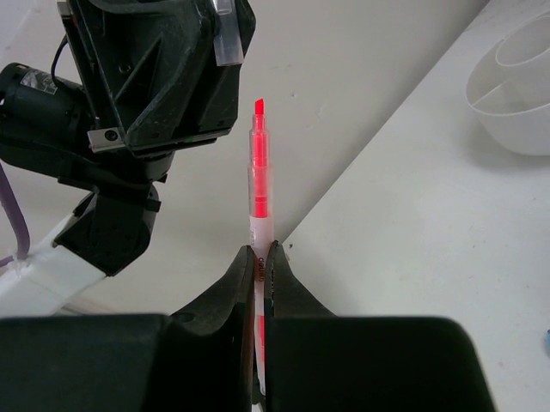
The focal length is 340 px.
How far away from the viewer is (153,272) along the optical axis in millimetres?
685

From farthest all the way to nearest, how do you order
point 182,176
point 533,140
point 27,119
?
point 182,176 → point 533,140 → point 27,119

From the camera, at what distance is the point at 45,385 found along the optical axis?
1.17 inches

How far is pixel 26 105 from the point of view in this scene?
22.7cm

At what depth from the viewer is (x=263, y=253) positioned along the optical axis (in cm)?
13.1

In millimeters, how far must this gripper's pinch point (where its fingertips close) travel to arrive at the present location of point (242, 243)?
573

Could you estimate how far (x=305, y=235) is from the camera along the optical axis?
2.182 ft

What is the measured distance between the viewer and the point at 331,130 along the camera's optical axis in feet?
2.197

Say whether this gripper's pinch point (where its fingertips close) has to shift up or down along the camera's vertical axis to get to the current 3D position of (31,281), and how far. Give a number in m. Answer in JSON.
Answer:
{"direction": "down", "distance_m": 0.044}

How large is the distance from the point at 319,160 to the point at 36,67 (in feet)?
1.623

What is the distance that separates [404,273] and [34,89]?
43.1cm

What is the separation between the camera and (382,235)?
1.673 ft

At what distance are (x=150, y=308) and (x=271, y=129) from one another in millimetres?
451

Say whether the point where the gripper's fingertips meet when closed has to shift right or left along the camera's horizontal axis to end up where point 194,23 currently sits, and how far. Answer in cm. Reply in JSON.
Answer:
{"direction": "left", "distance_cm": 2.3}

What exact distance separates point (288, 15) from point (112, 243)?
18.99 inches

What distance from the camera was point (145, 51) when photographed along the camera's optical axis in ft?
0.519

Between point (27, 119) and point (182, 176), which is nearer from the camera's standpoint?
point (27, 119)

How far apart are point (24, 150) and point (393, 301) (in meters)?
0.416

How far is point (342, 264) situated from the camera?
543 mm

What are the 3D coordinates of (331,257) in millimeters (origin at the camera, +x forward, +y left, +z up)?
(573, -92, -84)

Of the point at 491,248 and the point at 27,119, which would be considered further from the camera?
the point at 491,248

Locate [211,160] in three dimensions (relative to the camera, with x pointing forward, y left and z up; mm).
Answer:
(629, 120, 88)

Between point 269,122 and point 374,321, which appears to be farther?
point 269,122

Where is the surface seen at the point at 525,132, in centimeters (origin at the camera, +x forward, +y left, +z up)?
(34.8, -25.8, 7.9)

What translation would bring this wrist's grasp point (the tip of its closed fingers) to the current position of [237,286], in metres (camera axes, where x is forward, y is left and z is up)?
(-0.054, 0.006, -0.003)

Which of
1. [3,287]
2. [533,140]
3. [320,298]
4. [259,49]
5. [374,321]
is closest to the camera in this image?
[374,321]

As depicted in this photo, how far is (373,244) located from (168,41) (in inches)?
17.46
